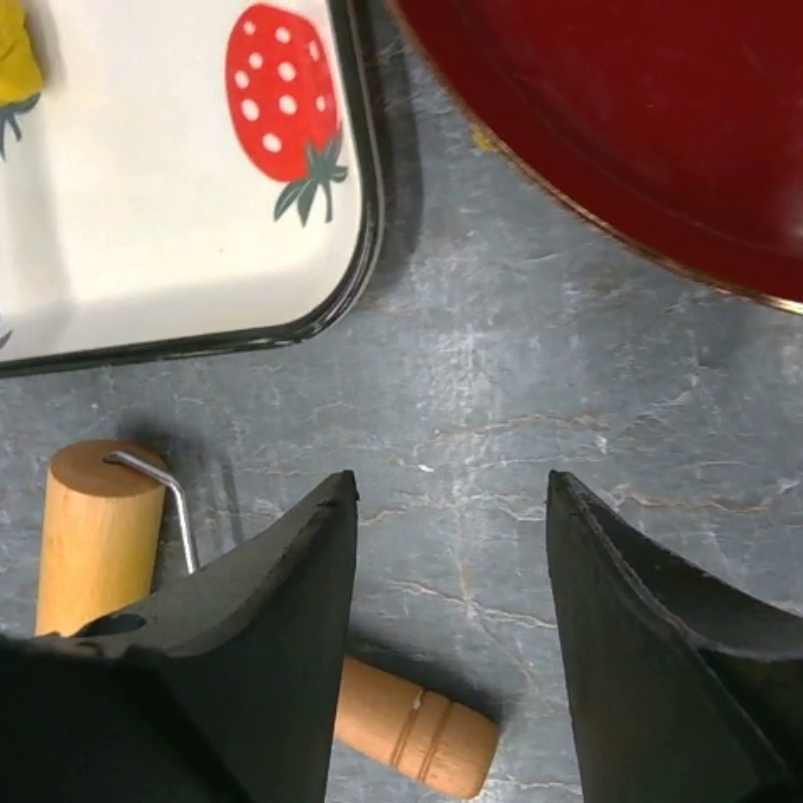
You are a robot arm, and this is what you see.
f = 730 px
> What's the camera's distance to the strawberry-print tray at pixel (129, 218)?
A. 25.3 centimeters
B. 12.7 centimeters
A
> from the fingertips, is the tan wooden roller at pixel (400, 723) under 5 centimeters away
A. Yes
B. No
B
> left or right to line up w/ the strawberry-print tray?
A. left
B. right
A
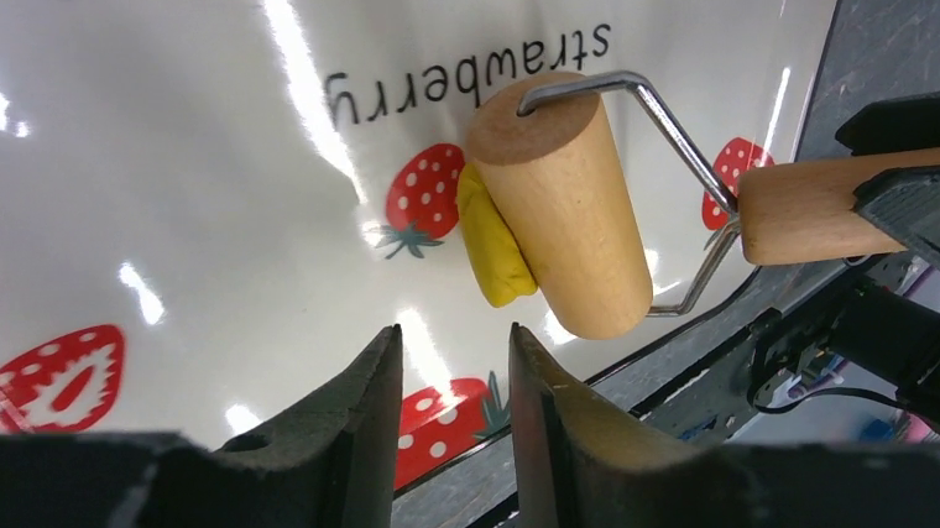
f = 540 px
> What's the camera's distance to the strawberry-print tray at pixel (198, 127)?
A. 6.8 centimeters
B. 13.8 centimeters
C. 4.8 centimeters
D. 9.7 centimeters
B
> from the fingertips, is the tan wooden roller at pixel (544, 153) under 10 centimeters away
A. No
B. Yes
B
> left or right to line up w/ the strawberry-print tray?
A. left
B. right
A
